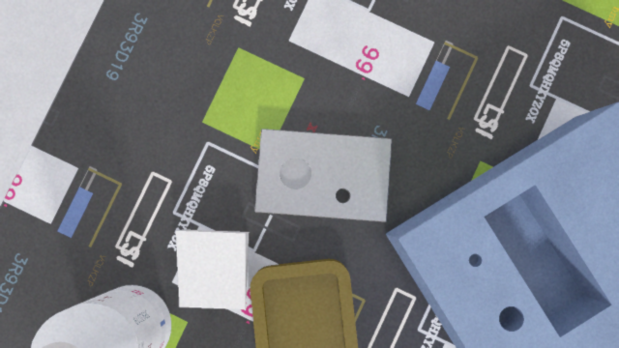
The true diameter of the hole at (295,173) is 2cm.
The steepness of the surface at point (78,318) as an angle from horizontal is 61 degrees.
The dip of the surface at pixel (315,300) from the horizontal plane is 0 degrees.
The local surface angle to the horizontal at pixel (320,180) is 0 degrees.
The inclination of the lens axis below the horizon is 87 degrees.
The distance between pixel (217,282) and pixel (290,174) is 9cm.
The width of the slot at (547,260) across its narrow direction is 4cm.
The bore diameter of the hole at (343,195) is 1cm.
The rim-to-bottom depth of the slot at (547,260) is 4cm.
